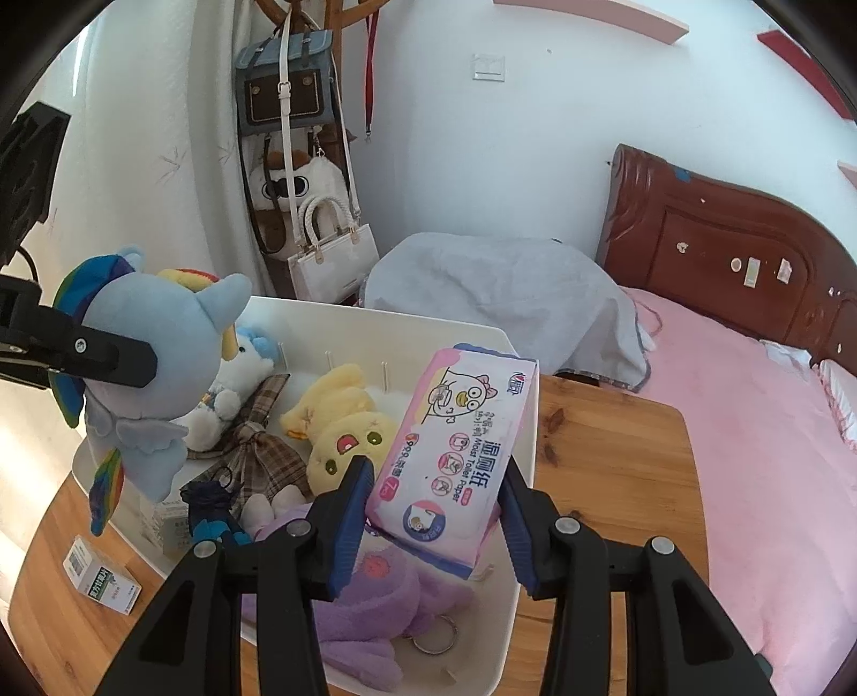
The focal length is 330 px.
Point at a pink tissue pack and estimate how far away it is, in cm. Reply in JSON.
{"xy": [433, 501], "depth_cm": 9.4}
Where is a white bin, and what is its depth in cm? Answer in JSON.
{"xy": [320, 337], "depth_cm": 27.2}
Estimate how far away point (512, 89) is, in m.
0.580
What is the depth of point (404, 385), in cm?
27.4
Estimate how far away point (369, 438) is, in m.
0.196
